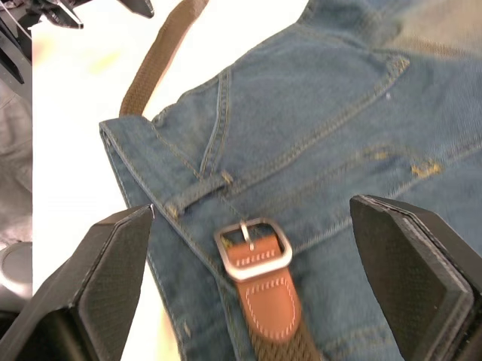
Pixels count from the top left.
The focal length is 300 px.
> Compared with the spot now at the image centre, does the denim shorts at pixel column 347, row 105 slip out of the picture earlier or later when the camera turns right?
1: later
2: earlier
1
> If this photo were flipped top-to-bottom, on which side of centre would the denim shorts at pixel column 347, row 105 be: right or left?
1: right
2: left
1
